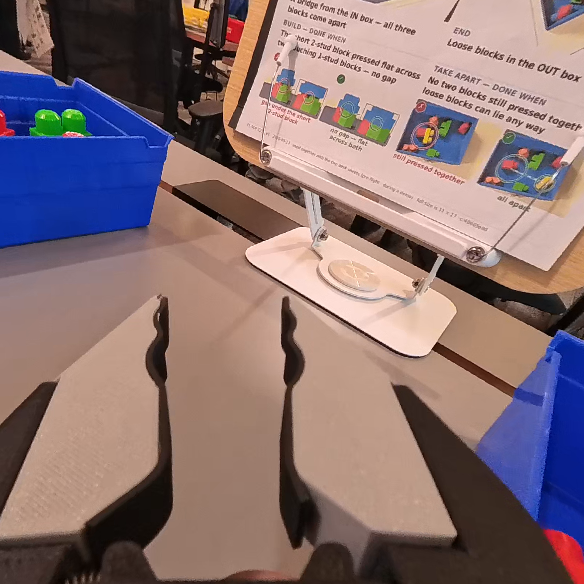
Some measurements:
Q1. How far does the surface at 195,156 lie from the point of view of this shot? Tell me briefly.
A1. I'd estimate 71.9 centimeters.

Q2. How far does the surface at 33,486 lie from the point of view of this shot? Tell me briefly.
A2. I'd estimate 5.9 centimeters.

Q3. How far does the surface at 343,5 lie from the point of view of this shot? Tell me briefly.
A3. I'd estimate 34.7 centimeters.

Q4. How far does the surface at 301,344 lie from the point of view of this shot? Tell me briefly.
A4. I'd estimate 10.8 centimeters.

Q5. How far does the surface at 328,321 lie from the point of view of this shot? Tell me briefly.
A5. I'd estimate 41.4 centimeters.

